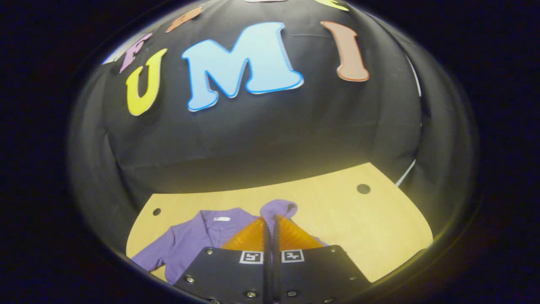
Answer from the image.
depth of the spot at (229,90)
about 330 mm

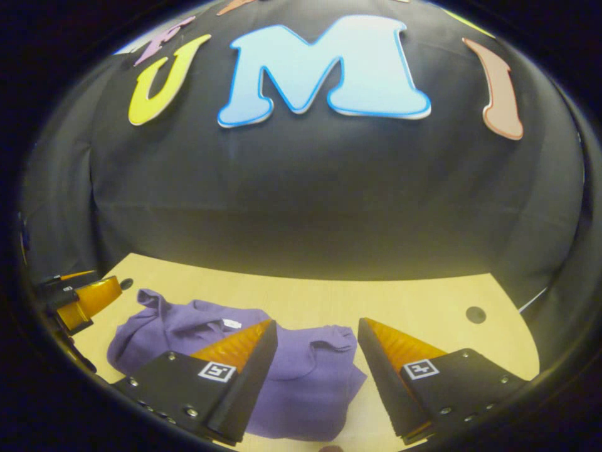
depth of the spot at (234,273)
about 447 mm

